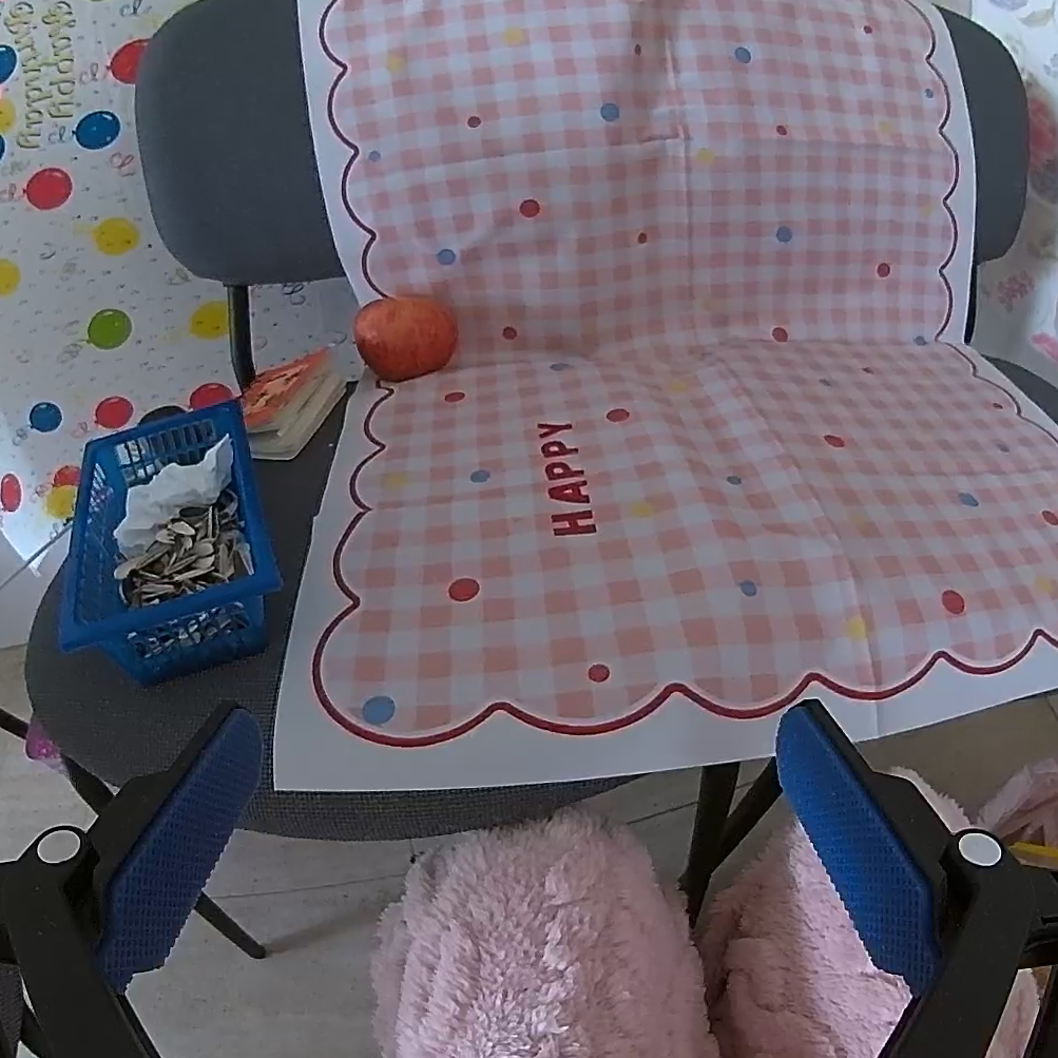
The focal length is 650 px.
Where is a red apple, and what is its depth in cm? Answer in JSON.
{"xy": [406, 335], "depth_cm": 47.5}
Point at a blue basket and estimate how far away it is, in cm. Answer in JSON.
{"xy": [213, 617], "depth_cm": 27.2}
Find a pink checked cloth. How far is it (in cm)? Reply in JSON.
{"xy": [711, 455], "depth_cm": 38.6}
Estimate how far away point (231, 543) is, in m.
0.32
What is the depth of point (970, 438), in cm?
40.3
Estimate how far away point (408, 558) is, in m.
0.34
